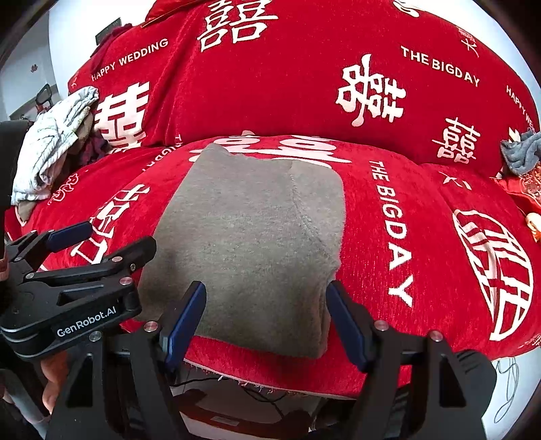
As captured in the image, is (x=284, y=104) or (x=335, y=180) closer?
(x=335, y=180)

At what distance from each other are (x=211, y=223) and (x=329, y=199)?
12.9 cm

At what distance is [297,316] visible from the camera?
157 mm

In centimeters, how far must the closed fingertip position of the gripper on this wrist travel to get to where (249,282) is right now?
4.9

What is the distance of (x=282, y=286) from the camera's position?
0.553 ft

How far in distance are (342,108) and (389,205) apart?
12.36 inches

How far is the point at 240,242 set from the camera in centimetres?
19.2

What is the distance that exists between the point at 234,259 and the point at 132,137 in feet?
2.483

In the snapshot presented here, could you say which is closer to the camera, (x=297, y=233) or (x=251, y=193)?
(x=297, y=233)

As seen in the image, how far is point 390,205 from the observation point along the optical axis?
276mm

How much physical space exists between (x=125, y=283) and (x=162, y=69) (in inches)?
29.28

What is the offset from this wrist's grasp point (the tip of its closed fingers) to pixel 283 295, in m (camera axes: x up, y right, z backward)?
(-0.016, 0.014, -0.037)

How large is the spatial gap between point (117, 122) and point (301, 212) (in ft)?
2.753

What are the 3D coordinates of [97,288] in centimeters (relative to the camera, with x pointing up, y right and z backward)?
(-2.7, -8.1, -7.3)

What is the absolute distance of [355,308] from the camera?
87 millimetres

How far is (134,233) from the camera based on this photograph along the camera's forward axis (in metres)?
0.282

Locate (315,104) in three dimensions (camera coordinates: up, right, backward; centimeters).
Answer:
(32.2, 12.9, -44.7)

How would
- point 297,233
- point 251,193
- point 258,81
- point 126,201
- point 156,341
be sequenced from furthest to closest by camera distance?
1. point 258,81
2. point 126,201
3. point 251,193
4. point 297,233
5. point 156,341

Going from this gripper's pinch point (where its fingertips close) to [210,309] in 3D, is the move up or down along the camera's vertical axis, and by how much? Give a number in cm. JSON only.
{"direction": "down", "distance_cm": 3.2}

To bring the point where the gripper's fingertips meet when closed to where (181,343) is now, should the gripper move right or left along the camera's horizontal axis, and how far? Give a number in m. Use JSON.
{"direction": "left", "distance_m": 0.037}

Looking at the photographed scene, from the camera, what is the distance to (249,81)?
446 millimetres

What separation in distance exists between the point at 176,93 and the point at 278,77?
1.111 ft

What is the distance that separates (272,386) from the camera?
0.158 m

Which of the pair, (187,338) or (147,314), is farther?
(147,314)

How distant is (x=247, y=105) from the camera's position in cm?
49.0

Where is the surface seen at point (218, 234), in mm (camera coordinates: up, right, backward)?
(-3, -45, -198)

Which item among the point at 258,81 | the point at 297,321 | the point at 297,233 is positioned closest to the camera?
the point at 297,321
